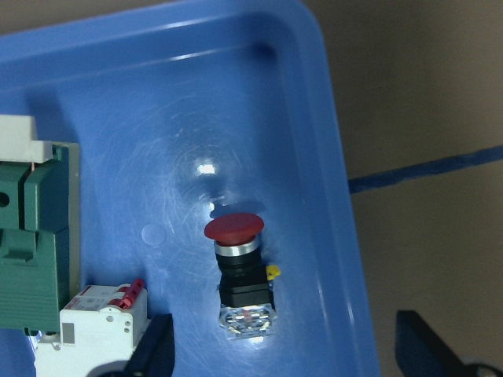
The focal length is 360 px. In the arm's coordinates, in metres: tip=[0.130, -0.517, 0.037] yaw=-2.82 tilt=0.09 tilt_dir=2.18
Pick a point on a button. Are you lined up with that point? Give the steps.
Button: pixel (240, 271)
Going straight down, the gripper lands at: (272, 272)
Gap right in the picture ≈ -0.019 m
Gap up in the picture ≈ 0.006 m
Picture right, in the arm's axes = (cos(yaw), sin(yaw)) = (cos(-2.82), sin(-2.82)) = (-0.949, -0.316)
Picture up, in the arm's axes = (-sin(yaw), cos(yaw)) = (0.316, -0.949)
Move = gap right * picture right + gap up * picture up = -0.019 * (-0.949, -0.316) + 0.006 * (0.316, -0.949) = (0.020, 0.000) m
Goal = tip + move = (0.130, -0.517) + (0.020, 0.000) = (0.150, -0.517) m
Length of the move = sqrt(0.020^2 + 0.000^2) = 0.02000 m
Lined up (within 0.02 m)? 0.02000 >= 0.02, so no
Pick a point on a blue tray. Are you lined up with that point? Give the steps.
Blue tray: pixel (196, 117)
Going straight down, the gripper lands at: (272, 272)
Gap right in the picture ≈ -0.042 m
Gap up in the picture ≈ 0.088 m
Picture right, in the arm's axes = (cos(yaw), sin(yaw)) = (cos(-2.82), sin(-2.82)) = (-0.949, -0.316)
Picture up, in the arm's axes = (-sin(yaw), cos(yaw)) = (0.316, -0.949)
Move = gap right * picture right + gap up * picture up = -0.042 * (-0.949, -0.316) + 0.088 * (0.316, -0.949) = (0.068, -0.070) m
Goal = tip + move = (0.130, -0.517) + (0.068, -0.070) = (0.198, -0.587) m
Length of the move = sqrt(0.068^2 + (-0.070)^2) = 0.098 m
Lined up (within 0.02 m)? 0.098 >= 0.02, so no
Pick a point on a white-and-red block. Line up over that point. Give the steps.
White-and-red block: pixel (94, 324)
Going straight down, the gripper lands at: (272, 272)
Gap right in the picture ≈ -0.096 m
Gap up in the picture ≈ -0.021 m
Picture right, in the arm's axes = (cos(yaw), sin(yaw)) = (cos(-2.82), sin(-2.82)) = (-0.949, -0.316)
Picture up, in the arm's axes = (-sin(yaw), cos(yaw)) = (0.316, -0.949)
Move = gap right * picture right + gap up * picture up = -0.096 * (-0.949, -0.316) + (-0.021) * (0.316, -0.949) = (0.084, 0.050) m
Goal = tip + move = (0.130, -0.517) + (0.084, 0.050) = (0.214, -0.467) m
Length of the move = sqrt(0.084^2 + 0.050^2) = 0.098 m
Already lined up (within 0.02 m)? 0.098 >= 0.02, so no
